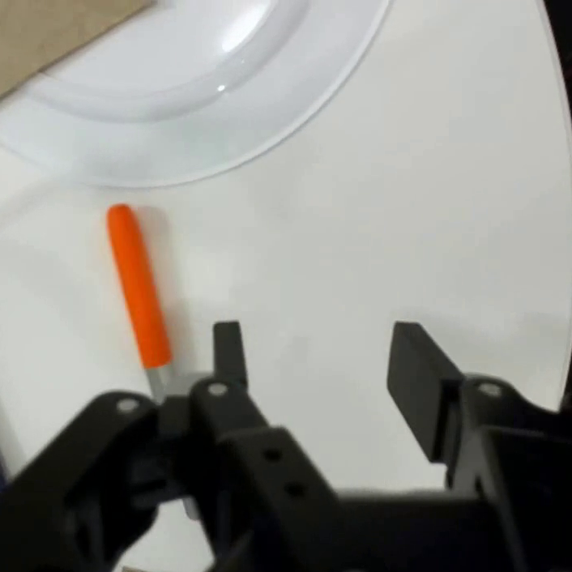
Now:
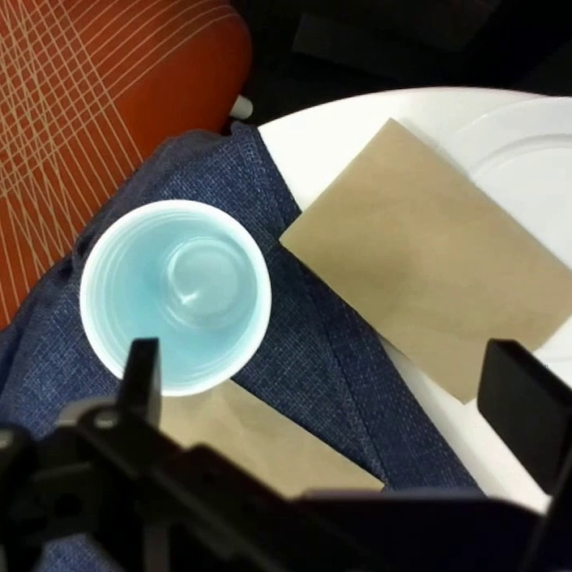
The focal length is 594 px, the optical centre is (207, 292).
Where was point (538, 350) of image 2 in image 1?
[62, 85]
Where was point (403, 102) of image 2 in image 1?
out of view
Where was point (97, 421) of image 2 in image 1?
on the gripper
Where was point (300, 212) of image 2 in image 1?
out of view
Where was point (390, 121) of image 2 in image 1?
out of view
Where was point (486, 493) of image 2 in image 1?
out of view
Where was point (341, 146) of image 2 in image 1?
out of view
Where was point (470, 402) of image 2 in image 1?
out of view
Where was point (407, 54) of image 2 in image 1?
out of view
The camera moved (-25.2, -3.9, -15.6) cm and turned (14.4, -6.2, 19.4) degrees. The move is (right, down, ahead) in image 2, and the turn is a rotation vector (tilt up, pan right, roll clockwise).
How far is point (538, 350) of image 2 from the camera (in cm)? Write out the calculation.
Match in image 1: (62, 85)
Lens distortion: small
With the camera's turn undone = (62, 85) rotated by (-14.4, 6.2, -19.4) degrees = (100, 287)
Parallax in x = 100 − 538 = -438 px
Pixels from centre = 100 − 207 = -107 px
Depth = (focal length × move right − pixels from centre × move ahead) ÷ parallax = (594 × (-25.2) − (-107) × (-15.6)) ÷ (-438) = (-14968.8 − 1669.2) ÷ (-438) = -16638 ÷ (-438) = 38.0 cm
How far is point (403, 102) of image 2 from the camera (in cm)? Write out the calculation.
Match in image 1: out of view, so can't triangulate
Estimated depth ≈ 37.8 cm
